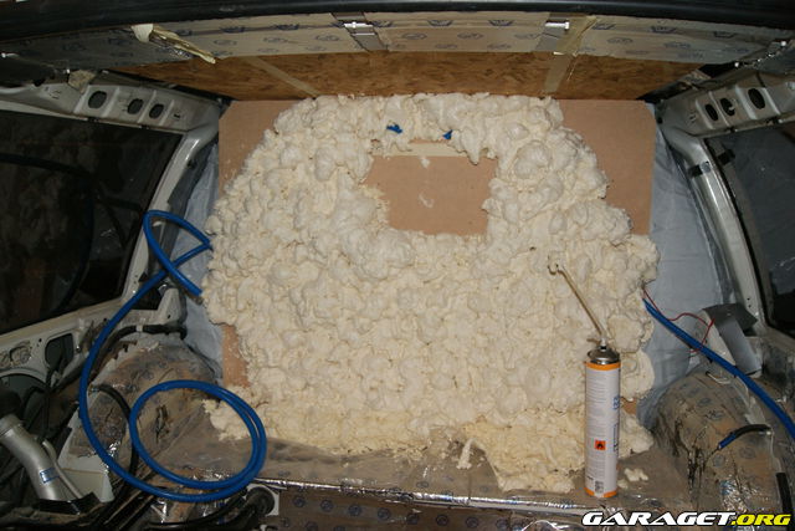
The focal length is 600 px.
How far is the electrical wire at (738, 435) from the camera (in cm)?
111.0
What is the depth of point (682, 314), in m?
1.292
